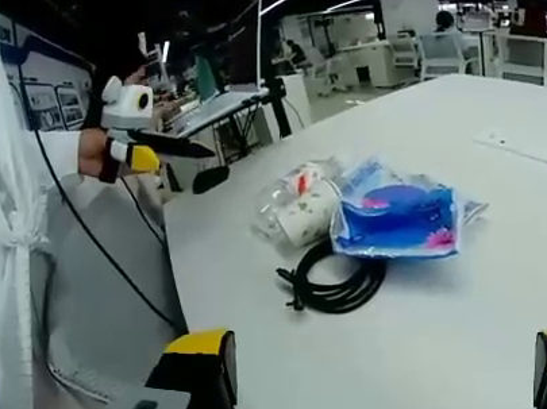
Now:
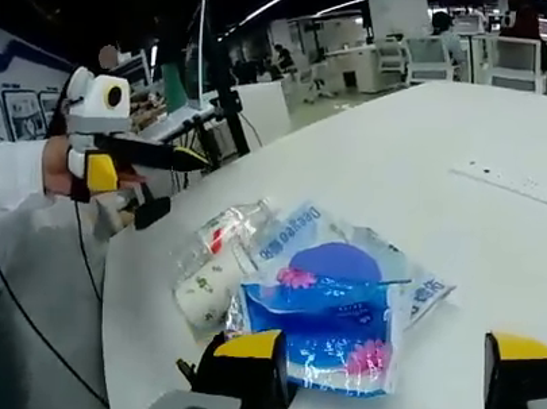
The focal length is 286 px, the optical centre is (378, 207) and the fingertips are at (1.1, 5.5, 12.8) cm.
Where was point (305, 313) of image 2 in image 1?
[393, 213]
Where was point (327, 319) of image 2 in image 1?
[408, 216]
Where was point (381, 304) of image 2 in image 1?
[448, 200]
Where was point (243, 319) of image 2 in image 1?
[343, 227]
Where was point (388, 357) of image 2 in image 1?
[455, 235]
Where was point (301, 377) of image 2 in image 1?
[389, 254]
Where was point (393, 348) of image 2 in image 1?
[458, 230]
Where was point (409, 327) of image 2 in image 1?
[463, 223]
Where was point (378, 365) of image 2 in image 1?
[449, 239]
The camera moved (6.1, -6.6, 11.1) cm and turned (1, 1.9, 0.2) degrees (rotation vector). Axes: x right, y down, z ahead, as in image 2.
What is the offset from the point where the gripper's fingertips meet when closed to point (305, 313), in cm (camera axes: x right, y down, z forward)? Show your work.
Same point in image 1: (393, 213)
Lens distortion: too large to triangulate
Estimated depth ≈ 19.2 cm
Right of the camera ≈ -5.2 cm
Down from the camera ≈ 7.7 cm
From the fingertips = (right, down, depth) − fingertips = (-5.2, 7.7, 19.2) − (1.1, 5.5, 12.8) = (-6.3, 2.2, 6.4) cm
Between the fingers? no
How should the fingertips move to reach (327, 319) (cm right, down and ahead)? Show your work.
Same point in image 1: (408, 216)
Lens distortion: too large to triangulate
Estimated depth ≈ 18.9 cm
Right of the camera ≈ -3.6 cm
Down from the camera ≈ 7.9 cm
From the fingertips = (right, down, depth) − fingertips = (-3.6, 7.9, 18.9) − (1.1, 5.5, 12.8) = (-4.7, 2.4, 6.1) cm
Between the fingers? no
